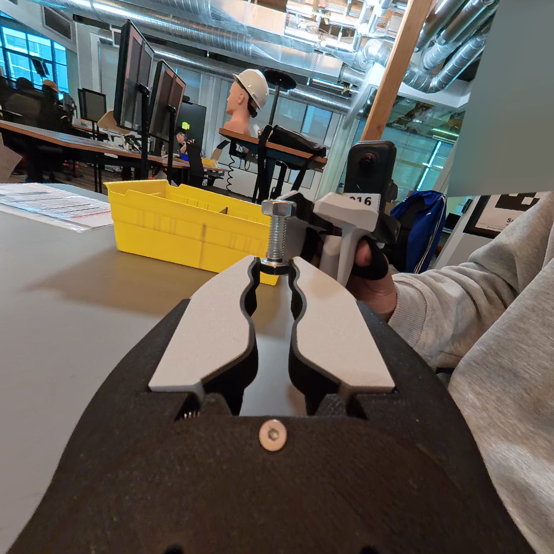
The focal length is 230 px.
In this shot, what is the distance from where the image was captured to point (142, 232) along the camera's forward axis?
0.358 metres

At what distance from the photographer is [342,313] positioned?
3.43 inches

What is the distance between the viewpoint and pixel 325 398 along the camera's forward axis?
0.060 m

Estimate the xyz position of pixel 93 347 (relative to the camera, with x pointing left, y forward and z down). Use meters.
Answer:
(0.161, 0.205, 0.062)

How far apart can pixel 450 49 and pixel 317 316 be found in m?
3.968

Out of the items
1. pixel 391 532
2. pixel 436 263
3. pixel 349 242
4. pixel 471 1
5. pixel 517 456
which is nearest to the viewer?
pixel 391 532

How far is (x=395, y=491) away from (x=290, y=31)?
5.062 m

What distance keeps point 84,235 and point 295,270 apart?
0.449m

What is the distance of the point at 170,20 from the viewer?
13.177ft

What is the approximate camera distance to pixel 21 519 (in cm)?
11.0

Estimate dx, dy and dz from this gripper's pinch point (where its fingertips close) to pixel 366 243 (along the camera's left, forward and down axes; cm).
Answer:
(-6.7, 2.8, -1.6)

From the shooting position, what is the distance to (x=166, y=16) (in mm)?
4007

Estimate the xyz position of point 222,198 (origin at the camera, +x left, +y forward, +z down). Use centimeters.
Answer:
(12.4, 52.5, -17.8)

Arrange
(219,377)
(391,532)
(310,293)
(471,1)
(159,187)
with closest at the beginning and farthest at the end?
(391,532), (219,377), (310,293), (159,187), (471,1)

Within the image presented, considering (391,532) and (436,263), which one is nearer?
(391,532)

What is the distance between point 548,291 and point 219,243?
374mm

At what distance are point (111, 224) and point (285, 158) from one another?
138.2cm

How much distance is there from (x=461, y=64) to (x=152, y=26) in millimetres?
5061

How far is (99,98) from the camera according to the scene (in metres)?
2.675

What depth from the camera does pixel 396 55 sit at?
2194 millimetres

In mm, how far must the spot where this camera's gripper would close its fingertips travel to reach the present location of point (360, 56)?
4706

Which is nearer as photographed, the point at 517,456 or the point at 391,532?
the point at 391,532

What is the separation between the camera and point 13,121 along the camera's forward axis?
220.1cm

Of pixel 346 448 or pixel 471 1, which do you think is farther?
pixel 471 1

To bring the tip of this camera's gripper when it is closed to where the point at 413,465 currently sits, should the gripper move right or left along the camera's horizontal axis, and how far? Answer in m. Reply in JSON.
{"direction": "right", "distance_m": 0.028}

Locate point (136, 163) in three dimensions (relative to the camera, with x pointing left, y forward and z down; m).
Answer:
(1.463, 2.422, -1.183)

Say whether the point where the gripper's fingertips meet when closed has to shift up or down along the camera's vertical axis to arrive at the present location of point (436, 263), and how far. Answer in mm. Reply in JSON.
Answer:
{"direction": "up", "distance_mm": 165}
